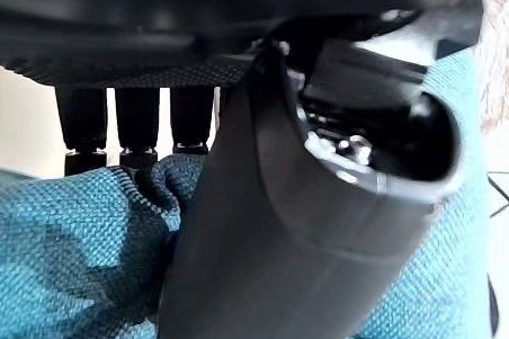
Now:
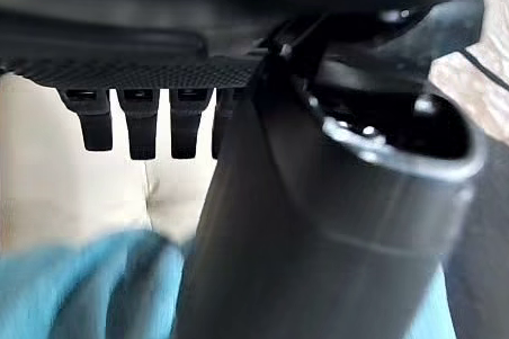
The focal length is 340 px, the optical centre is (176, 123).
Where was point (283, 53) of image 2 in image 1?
on the gripper
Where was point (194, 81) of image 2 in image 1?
on the gripper
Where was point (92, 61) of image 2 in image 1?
on the gripper
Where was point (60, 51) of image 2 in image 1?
on the gripper
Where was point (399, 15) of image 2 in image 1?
on the gripper
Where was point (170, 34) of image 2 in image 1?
on the gripper
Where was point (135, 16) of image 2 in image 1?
on the gripper
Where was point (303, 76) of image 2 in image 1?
on the gripper
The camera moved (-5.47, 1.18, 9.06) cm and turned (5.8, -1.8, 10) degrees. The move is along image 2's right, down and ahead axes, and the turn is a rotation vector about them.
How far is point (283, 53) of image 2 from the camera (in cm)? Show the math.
Match in image 1: it moves with the camera, so can't triangulate
Depth: about 7.1 cm
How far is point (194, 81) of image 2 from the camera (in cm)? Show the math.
Match in image 1: it moves with the camera, so can't triangulate
Depth: about 9.7 cm
